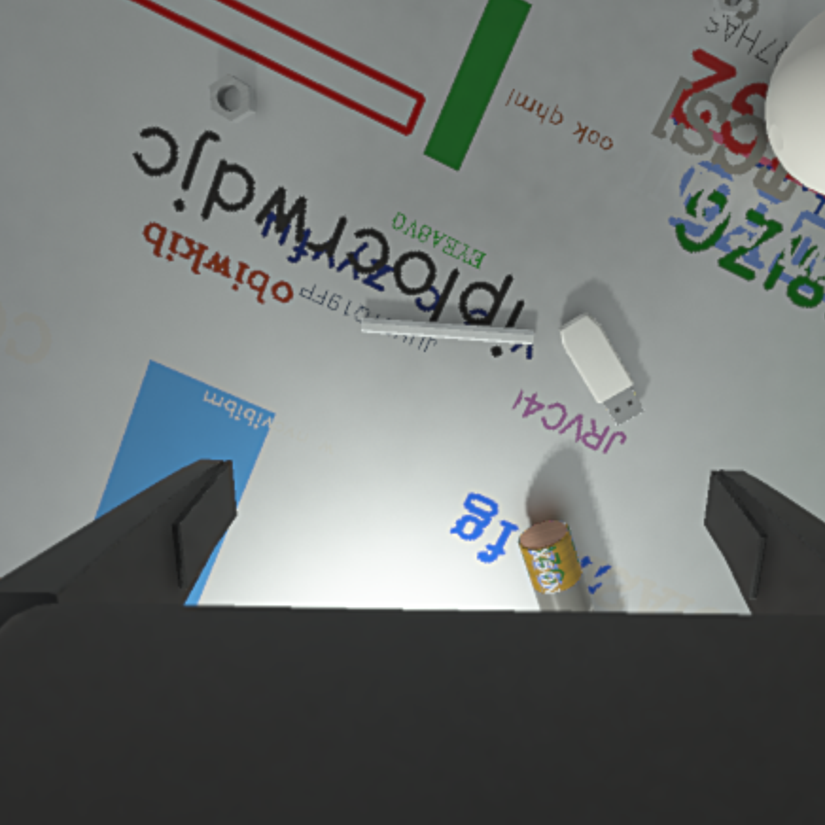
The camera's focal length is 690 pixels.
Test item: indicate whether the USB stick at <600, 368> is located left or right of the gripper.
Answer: right
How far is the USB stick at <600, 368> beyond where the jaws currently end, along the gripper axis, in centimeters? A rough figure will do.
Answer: 11 centimeters
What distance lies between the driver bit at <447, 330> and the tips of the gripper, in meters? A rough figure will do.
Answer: 0.11 meters
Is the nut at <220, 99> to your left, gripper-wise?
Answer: yes
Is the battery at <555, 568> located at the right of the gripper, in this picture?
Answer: yes
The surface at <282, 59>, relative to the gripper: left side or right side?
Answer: left
